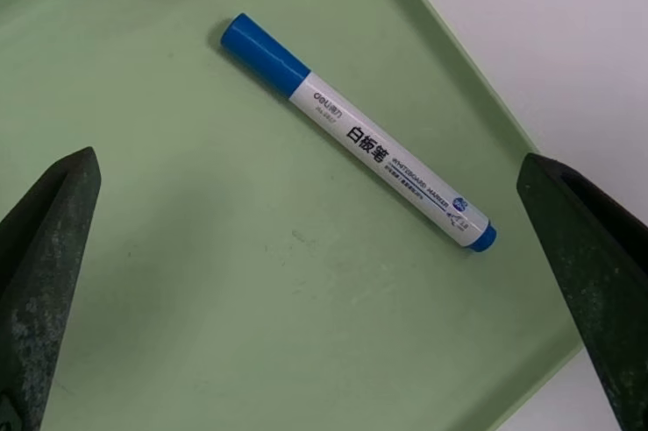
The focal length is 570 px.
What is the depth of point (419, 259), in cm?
25.1
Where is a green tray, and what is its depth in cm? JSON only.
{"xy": [301, 349], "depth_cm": 23.9}
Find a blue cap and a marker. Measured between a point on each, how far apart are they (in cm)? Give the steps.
Blue cap: at (253, 47), depth ≈ 23.4 cm
Marker: at (460, 220), depth ≈ 23.9 cm
Difference in the image plane ≈ 11.3 cm
Depth difference = 23.9 - 23.4 = 0.5 cm
Total distance = sqrt(difference in the image plane^2 + depth difference^2) = sqrt(11.3^2 + 0.5^2) = 11.3 cm
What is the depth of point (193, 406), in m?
0.23
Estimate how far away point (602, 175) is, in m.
0.27
